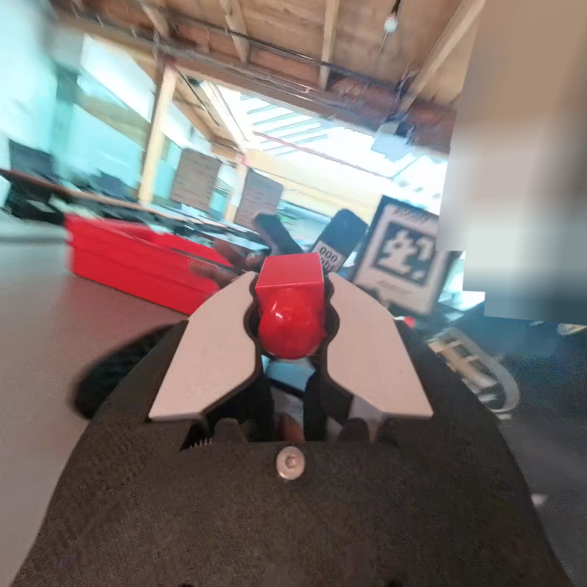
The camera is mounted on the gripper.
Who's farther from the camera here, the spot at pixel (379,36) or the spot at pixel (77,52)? spot at pixel (77,52)
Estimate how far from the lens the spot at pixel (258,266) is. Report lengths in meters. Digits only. 0.22
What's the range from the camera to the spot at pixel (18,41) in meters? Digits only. 3.59
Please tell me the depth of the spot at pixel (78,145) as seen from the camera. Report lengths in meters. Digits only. 4.38
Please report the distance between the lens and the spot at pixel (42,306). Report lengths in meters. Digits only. 0.32
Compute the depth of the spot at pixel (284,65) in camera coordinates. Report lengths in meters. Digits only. 3.73
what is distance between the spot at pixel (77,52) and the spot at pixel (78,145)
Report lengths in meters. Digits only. 1.34
